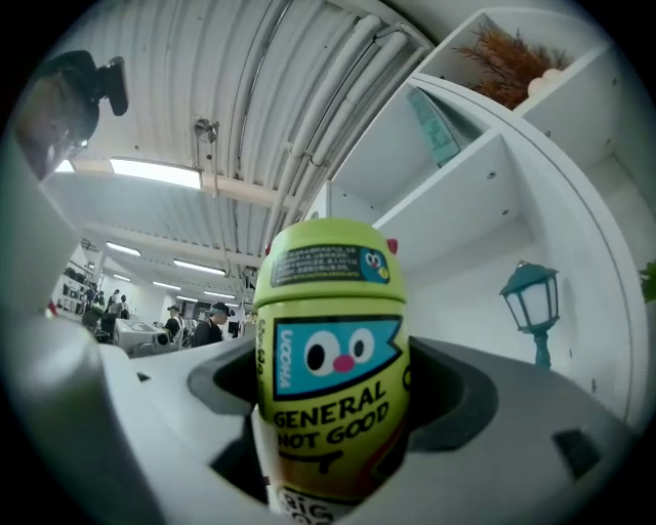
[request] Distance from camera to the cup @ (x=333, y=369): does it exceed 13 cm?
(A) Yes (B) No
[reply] B
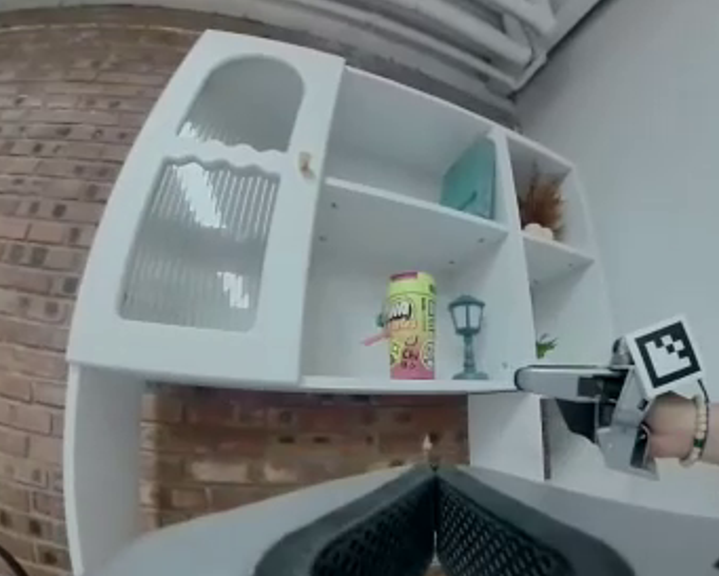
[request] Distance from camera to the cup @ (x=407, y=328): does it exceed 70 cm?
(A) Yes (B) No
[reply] B
